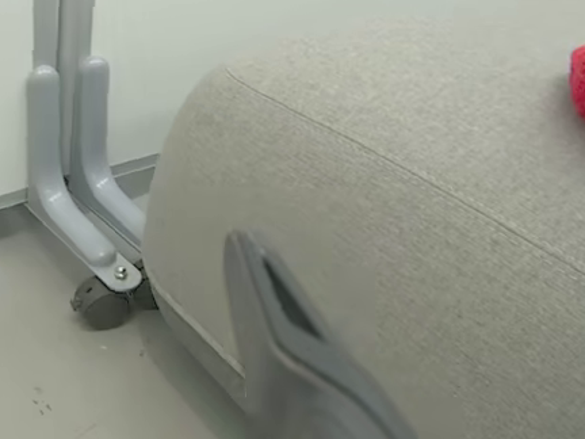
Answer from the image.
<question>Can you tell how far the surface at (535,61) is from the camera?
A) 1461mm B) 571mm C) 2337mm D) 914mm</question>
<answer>B</answer>
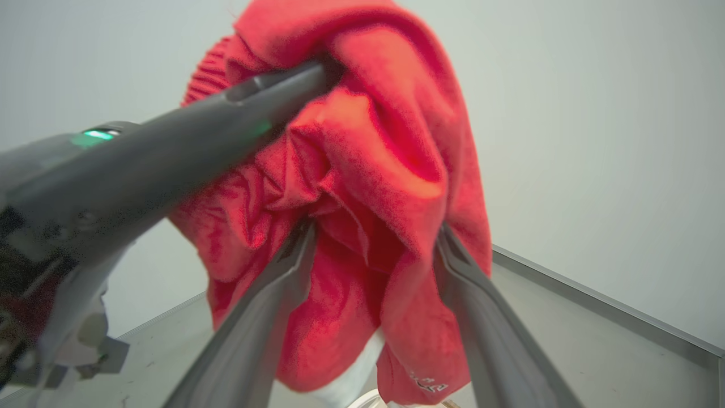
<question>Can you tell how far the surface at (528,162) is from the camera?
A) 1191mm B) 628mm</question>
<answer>B</answer>
